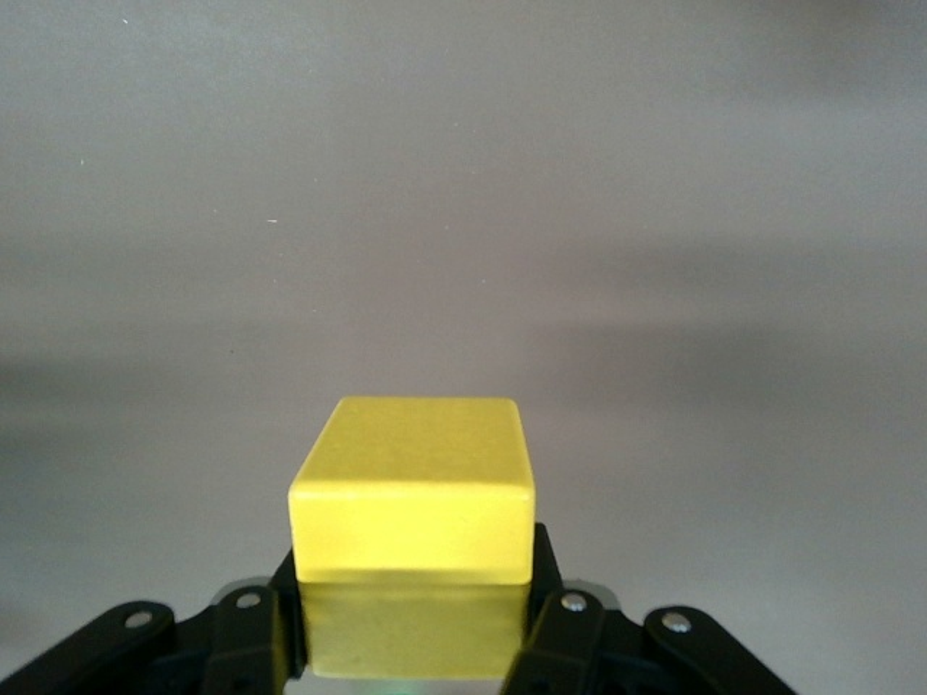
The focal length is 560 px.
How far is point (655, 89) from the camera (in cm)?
35.7
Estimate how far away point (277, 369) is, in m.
0.434
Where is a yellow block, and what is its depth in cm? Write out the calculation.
Location: (413, 488)
Opposite edges: (293, 537), (532, 537)
Size in the image = 532 − 293 = 239 px
True size ≈ 4.8 cm
Depth = focal length × true size / size in the image = 560 × 4.8 / 239 = 11.2 cm
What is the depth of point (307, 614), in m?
0.116
